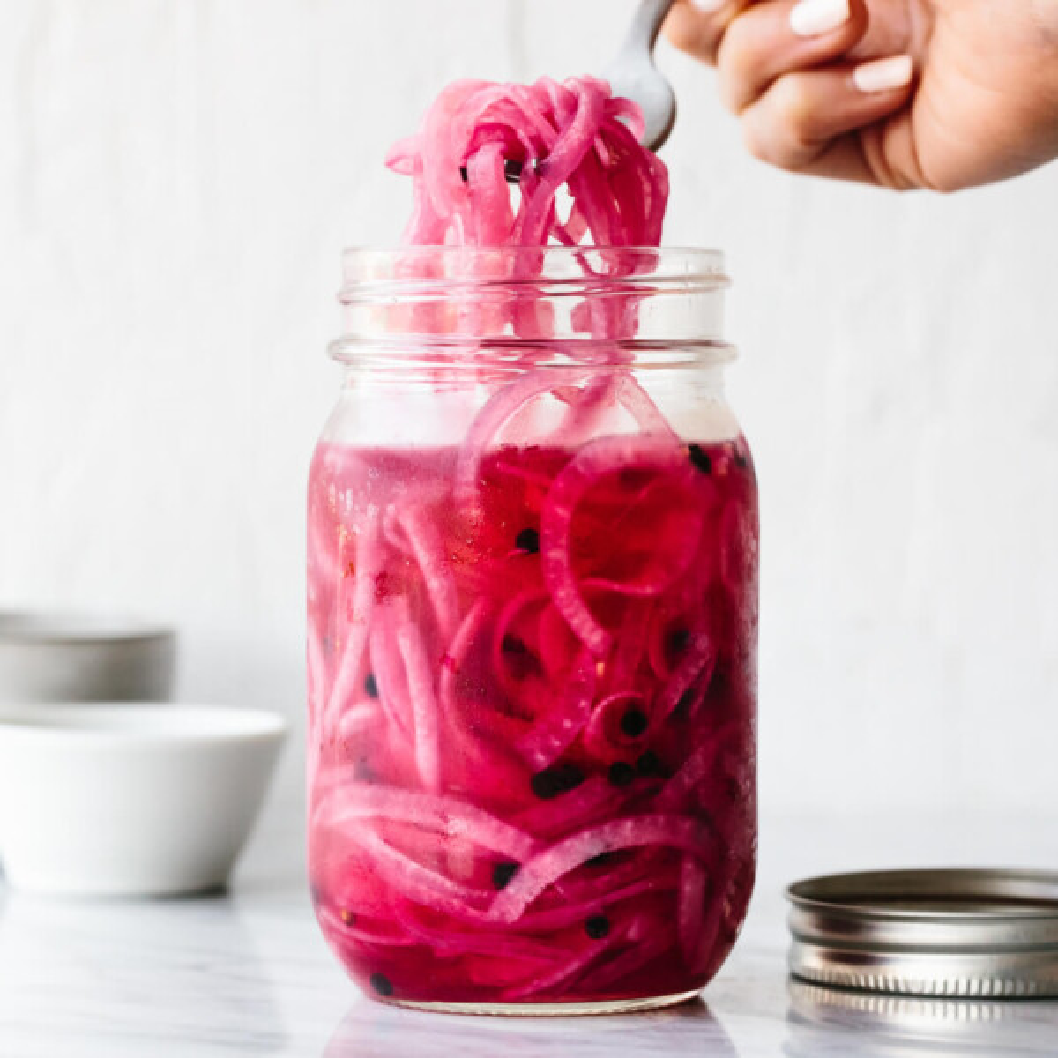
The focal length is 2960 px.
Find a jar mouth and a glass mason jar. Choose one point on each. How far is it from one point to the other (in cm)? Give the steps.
Jar mouth: pixel (535, 302), depth ≈ 51.2 cm
Glass mason jar: pixel (531, 633), depth ≈ 49.9 cm
Difference in the image plane ≈ 5.7 cm
Depth difference = 51.2 - 49.9 = 1.3 cm
Distance = √(difference in the image plane² + depth difference²) = √(5.7² + 1.3²) = 5.8 cm
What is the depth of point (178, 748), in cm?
65.2
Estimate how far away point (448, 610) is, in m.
0.504
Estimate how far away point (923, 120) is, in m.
0.657
